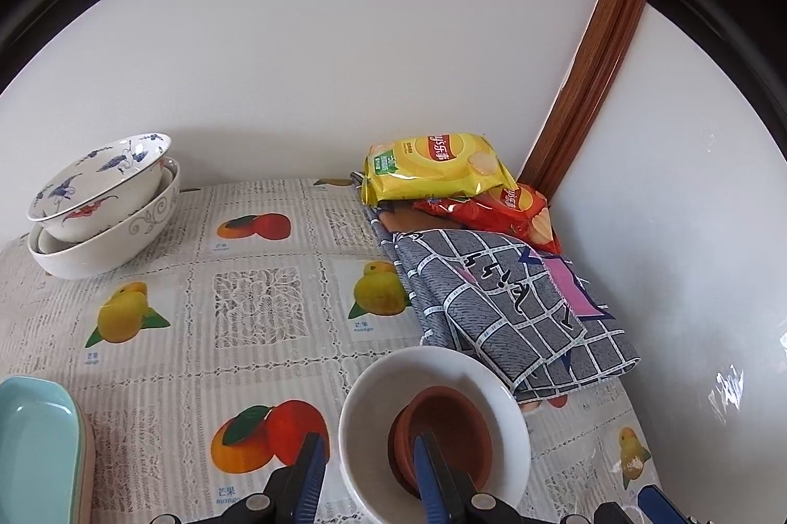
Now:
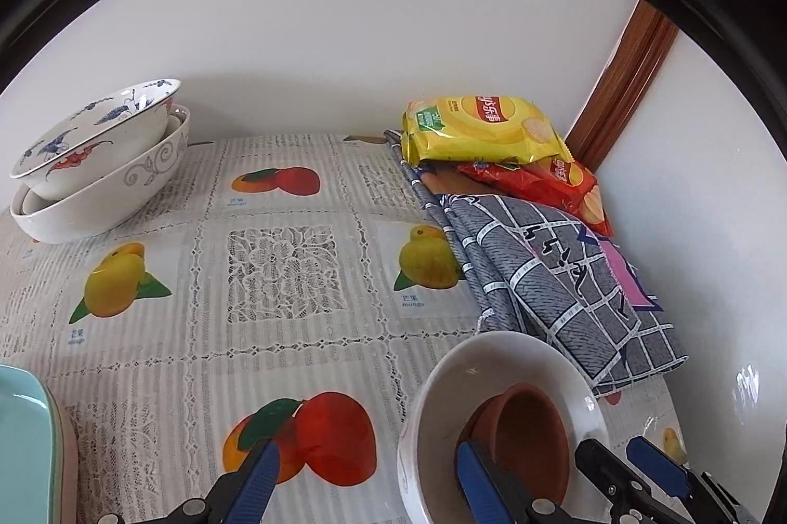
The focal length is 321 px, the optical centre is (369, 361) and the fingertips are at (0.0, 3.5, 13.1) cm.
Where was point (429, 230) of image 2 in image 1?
[381, 266]
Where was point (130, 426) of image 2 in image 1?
[139, 428]
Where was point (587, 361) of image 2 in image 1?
[508, 367]
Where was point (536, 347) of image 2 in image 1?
[454, 357]
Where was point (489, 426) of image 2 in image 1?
[405, 422]
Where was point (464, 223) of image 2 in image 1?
[408, 258]
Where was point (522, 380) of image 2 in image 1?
[438, 384]
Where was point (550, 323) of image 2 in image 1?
[475, 338]
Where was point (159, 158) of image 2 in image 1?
[156, 211]
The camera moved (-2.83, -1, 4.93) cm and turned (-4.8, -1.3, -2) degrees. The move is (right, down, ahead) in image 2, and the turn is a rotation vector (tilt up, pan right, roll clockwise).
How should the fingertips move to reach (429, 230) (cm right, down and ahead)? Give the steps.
In image 1: (381, 266)
Lens distortion: too large to triangulate
Depth by eye: about 25.2 cm
Right of the camera: about 5.0 cm
Down from the camera: about -11.1 cm
From the fingertips = (right, down, depth) - fingertips = (5.0, -11.1, 25.2) - (0.0, 3.5, 13.1) = (5.0, -14.6, 12.1) cm
If I closed now, would that point be between the fingertips? no
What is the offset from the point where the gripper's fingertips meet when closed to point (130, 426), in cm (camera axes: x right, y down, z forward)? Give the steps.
In image 1: (139, 428)
Lens distortion: large, but it has little effect on this depth
Without the rotation = (139, 428) rotated by (4.8, 1.3, 2) degrees = (151, 392)
Shift in y = 392 - 426 = -34 px
Pixels from centre = 392 - 361 = 31 px
Depth = (focal length * move down - pixels from centre * move ahead) / shift = (321 * (-1) - 31 * 4.93) / (-34) = (-321 - 152.83) / (-34) = -473.83 / (-34) = 13.9 cm
Right of the camera: about -13.3 cm
Down from the camera: about 3.6 cm
From the fingertips = (right, down, depth) - fingertips = (-13.3, 3.6, 13.9) - (0.0, 3.5, 13.1) = (-13.3, 0.1, 0.8) cm
If I closed now, would that point be between the fingertips? no
